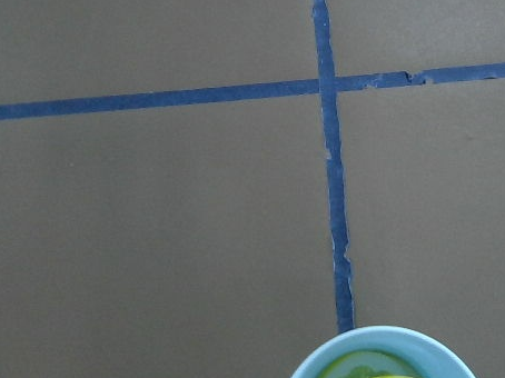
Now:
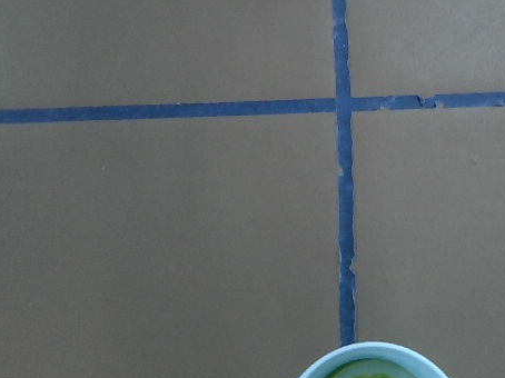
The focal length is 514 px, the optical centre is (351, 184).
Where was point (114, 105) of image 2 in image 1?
[81, 97]
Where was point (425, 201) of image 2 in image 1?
[420, 181]
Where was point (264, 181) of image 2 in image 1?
[247, 170]
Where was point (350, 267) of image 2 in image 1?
[345, 255]
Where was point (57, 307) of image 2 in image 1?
[26, 317]
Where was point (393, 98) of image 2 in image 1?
[379, 76]
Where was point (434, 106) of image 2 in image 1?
[423, 82]
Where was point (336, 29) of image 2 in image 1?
[316, 8]
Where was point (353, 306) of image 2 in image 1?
[349, 297]
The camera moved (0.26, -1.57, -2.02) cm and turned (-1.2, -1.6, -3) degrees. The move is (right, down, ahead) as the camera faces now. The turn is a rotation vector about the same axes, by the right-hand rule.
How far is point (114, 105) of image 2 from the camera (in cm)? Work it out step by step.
Match in image 1: (81, 97)
Lens distortion: small
Corrected for the turn = (81, 97) rotated by (1.2, 1.6, 3) degrees = (103, 74)
Disparity in y = 74 − 105 = -31 px
Pixels from centre = 74 − 184 = -110 px
Depth = (focal length × move down − pixels from centre × move ahead) / disparity = (514 × (-1.57) − (-110) × (-2.02)) / (-31) = (-806.98 − 222.2) / (-31) = -1029.18 / (-31) = 33.2 cm
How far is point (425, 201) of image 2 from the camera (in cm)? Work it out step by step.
Match in image 1: (420, 181)
Lens distortion: small
Corrected for the turn = (420, 181) rotated by (1.2, 1.6, 3) degrees = (435, 174)
Disparity in y = 174 − 201 = -27 px
Pixels from centre = 174 − 184 = -10 px
Depth = (focal length × move down − pixels from centre × move ahead) / disparity = (514 × (-1.57) − (-10) × (-2.02)) / (-27) = (-806.98 − 20.2) / (-27) = -827.18 / (-27) = 30.6 cm
